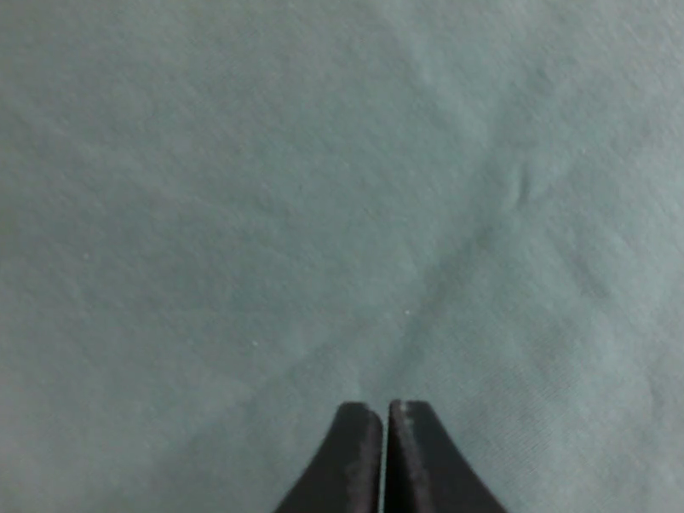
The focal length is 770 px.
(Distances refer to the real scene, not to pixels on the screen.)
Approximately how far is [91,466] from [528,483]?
88 mm

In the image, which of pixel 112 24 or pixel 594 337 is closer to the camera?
pixel 112 24

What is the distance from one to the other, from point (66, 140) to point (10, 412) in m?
0.05

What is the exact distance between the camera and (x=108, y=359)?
141 mm

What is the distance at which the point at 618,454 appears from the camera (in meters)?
0.16

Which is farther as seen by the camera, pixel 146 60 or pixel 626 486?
pixel 626 486

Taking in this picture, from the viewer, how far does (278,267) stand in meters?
0.14

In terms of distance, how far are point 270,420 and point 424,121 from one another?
2.51 inches

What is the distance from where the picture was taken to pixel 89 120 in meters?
0.13

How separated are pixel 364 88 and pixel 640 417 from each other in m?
0.09

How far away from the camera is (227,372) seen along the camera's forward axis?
145 mm

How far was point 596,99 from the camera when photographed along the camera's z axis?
0.464ft

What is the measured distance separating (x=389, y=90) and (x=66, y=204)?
5.9cm

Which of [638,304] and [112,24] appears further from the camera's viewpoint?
[638,304]

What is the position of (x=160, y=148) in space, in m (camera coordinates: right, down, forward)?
(-0.031, -0.018, 0.133)

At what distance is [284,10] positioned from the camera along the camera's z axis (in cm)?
13.0

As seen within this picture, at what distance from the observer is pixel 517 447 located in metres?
0.16

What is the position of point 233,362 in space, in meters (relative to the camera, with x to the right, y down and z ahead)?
(-0.020, 0.020, 0.145)

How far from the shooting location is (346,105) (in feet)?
0.45

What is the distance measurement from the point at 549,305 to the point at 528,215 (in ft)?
0.06

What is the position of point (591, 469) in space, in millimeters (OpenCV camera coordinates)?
(53, 45, 162)
